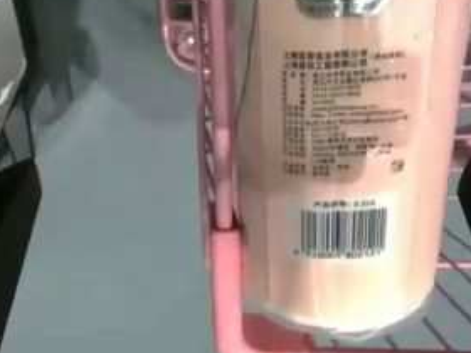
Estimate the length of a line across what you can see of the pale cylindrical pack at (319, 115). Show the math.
Real size ≈ 7.3 cm
Edge pixels: (239, 115), (456, 115)
Size in the image = 456 - 239 = 217 px
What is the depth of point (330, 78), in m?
0.171
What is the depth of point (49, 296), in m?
1.062
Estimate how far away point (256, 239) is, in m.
0.216
